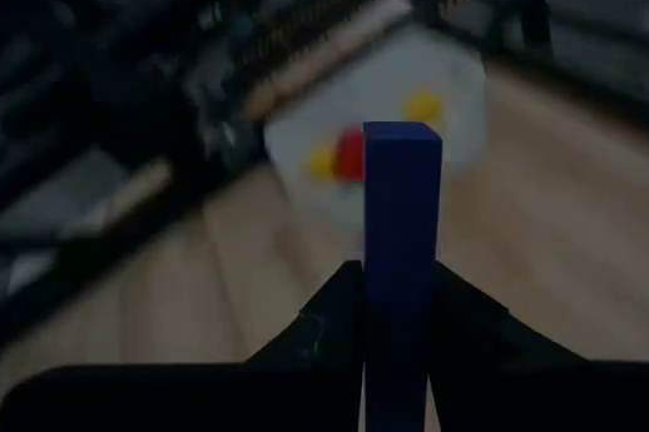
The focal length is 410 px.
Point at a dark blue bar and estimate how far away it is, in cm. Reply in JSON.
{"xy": [402, 143], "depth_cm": 7.4}
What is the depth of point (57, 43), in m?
0.440
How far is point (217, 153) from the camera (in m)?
0.536
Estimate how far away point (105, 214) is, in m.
0.602
